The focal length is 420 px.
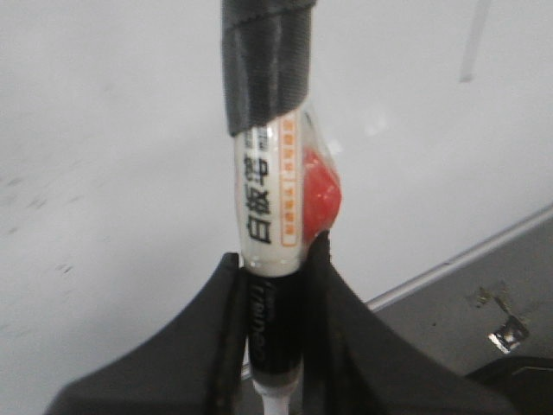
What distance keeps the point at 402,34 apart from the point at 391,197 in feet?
0.400

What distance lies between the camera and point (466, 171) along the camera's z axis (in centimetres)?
32.8

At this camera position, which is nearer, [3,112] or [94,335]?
[3,112]

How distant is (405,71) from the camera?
0.880 ft

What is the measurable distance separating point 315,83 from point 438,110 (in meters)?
0.093

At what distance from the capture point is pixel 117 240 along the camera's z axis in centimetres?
26.7

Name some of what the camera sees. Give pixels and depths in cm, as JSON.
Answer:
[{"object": "white-barrelled marker", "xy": [272, 217], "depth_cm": 9.7}]

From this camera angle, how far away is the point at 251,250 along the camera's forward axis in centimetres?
10.2

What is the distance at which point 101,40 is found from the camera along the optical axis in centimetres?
20.6

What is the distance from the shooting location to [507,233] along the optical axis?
1.252 ft

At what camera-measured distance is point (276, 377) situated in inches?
4.56

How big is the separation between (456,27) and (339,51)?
0.076 metres

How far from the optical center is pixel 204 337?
0.075 metres

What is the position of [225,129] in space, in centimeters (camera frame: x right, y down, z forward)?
(-3.1, -3.5, 25.2)

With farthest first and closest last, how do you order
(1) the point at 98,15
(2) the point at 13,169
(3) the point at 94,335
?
(3) the point at 94,335, (2) the point at 13,169, (1) the point at 98,15

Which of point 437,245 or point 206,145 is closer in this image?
point 206,145

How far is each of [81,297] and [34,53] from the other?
6.24 inches

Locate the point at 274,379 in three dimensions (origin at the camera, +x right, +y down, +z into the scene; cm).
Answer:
(-0.1, 5.2, 11.6)
